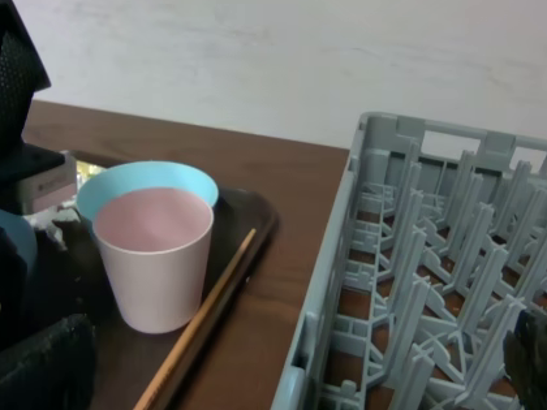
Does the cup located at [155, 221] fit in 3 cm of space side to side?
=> No
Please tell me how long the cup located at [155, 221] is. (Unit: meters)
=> 0.099 m
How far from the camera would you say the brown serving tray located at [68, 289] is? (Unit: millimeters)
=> 322 mm
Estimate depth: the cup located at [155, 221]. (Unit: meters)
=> 0.305 m
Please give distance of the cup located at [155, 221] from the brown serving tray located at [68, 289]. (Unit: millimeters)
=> 92 mm
